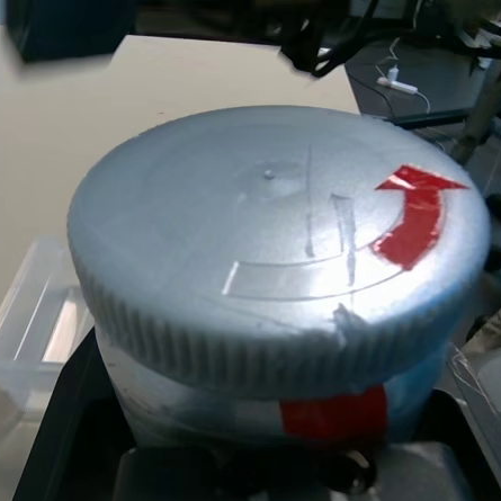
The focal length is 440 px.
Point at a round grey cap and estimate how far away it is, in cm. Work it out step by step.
Position in the image: (268, 252)
Edges: (72, 252), (485, 252)
Apparent size = 485 - 72 = 413 px
Physical size ≈ 5.9 cm
Depth = focal length · physical size / apparent size = 440 · 5.9 / 413 = 6.3 cm
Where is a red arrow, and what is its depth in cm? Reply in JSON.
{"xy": [403, 244], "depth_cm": 6.1}
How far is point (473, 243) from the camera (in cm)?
6.1
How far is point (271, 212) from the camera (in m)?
0.067
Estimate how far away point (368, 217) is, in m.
0.065
